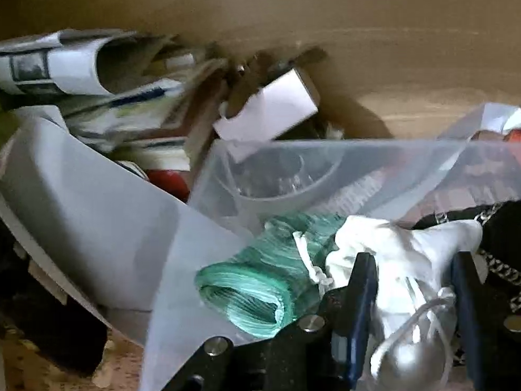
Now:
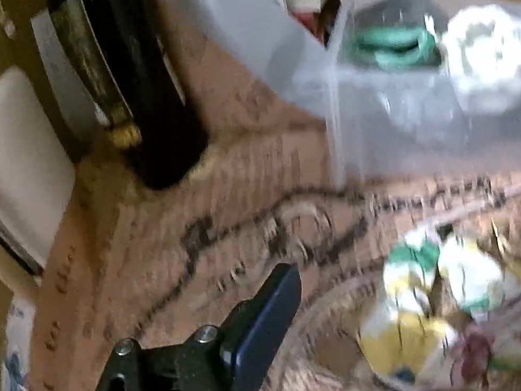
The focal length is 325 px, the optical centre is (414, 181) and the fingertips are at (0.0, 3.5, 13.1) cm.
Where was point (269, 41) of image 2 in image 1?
[131, 228]
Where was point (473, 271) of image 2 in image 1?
out of view
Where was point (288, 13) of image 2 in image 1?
[149, 181]
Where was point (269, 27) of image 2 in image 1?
[127, 208]
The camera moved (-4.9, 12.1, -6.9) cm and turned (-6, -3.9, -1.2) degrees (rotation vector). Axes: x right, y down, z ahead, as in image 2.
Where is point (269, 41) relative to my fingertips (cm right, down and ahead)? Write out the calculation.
Same point in image 1: (131, 228)
Lens distortion: too large to triangulate
Depth ≈ 22.2 cm
Right of the camera ≈ -11.5 cm
Down from the camera ≈ -11.1 cm
Offset = (right, down, depth) − fingertips = (-11.5, -11.1, 22.2) − (0.0, 3.5, 13.1) = (-11.5, -14.6, 9.1) cm
Between the fingers? no
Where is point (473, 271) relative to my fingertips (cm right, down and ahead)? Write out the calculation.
Same point in image 1: out of view, so can't triangulate
Depth ≈ 14.2 cm
Right of the camera ≈ 2.7 cm
Down from the camera ≈ 4.1 cm
Offset = (right, down, depth) − fingertips = (2.7, 4.1, 14.2) − (0.0, 3.5, 13.1) = (2.7, 0.6, 1.1) cm
Between the fingers? maybe
